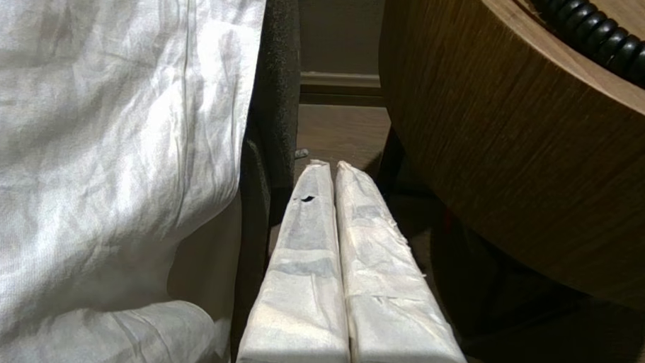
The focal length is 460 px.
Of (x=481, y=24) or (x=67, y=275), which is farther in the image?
(x=481, y=24)

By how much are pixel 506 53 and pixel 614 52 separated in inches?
1.60

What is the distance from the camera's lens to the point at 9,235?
13.6cm

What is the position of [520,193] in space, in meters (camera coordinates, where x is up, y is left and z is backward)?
(-0.008, -0.112, -0.270)

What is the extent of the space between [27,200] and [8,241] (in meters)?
0.015

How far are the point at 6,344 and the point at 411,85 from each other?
10.56 inches

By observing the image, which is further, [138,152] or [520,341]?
[520,341]

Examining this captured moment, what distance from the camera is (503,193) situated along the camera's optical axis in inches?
11.07

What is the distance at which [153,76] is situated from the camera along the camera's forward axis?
203mm

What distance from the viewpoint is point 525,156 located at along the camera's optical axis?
0.246 meters

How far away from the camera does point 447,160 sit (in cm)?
31.1

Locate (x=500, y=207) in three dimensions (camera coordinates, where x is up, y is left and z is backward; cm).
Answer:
(-1.6, -11.0, -29.2)

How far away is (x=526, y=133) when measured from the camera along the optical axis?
0.236 meters

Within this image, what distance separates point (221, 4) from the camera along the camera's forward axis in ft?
0.763

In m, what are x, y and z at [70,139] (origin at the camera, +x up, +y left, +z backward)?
(0.015, 0.091, -0.161)

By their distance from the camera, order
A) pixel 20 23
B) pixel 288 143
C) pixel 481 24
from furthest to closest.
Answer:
pixel 288 143 > pixel 481 24 > pixel 20 23

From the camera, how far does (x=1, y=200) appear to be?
137 mm

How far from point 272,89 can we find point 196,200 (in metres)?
0.276

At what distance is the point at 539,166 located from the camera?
24.4 centimetres

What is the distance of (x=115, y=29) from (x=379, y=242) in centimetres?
15.3

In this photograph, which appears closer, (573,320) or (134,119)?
(134,119)

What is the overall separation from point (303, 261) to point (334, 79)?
882 mm

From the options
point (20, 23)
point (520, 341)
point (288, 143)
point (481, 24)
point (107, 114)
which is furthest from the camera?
point (520, 341)
